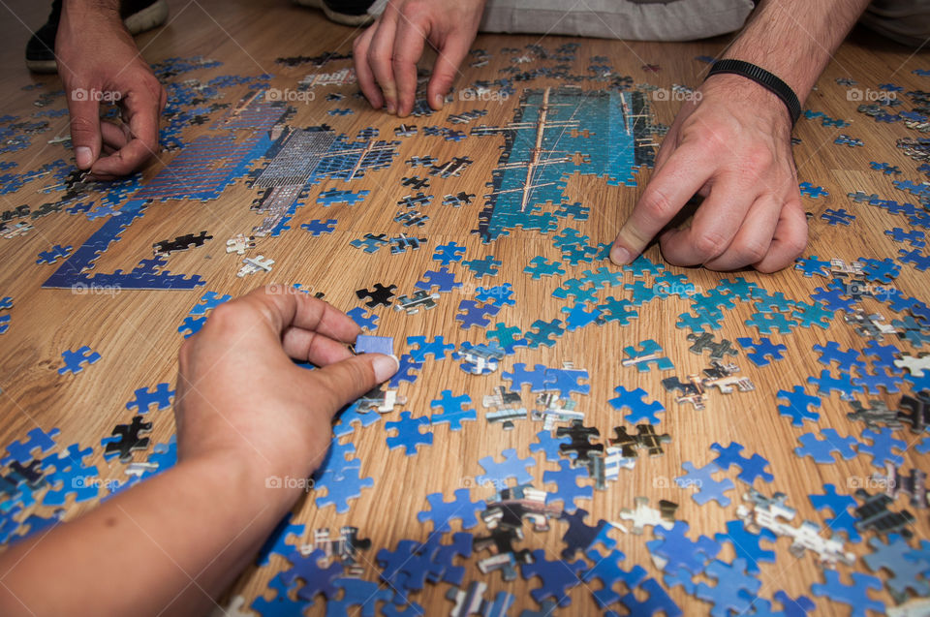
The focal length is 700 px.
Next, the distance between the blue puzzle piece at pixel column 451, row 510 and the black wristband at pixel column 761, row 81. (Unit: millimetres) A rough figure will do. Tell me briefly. ~301 mm
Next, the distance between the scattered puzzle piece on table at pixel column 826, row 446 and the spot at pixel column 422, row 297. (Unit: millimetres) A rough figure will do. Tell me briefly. ~195 mm
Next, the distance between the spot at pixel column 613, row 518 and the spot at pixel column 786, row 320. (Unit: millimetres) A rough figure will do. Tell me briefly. ~145 mm
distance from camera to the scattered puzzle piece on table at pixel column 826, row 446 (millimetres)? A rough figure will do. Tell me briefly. About 281 mm from the camera.
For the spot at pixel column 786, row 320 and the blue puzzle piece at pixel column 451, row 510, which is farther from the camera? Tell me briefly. I think the spot at pixel column 786, row 320.
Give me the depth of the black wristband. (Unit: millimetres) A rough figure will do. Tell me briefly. It's 400 mm away.
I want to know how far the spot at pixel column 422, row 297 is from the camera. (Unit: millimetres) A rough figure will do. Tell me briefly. It's roughly 361 mm from the lens.
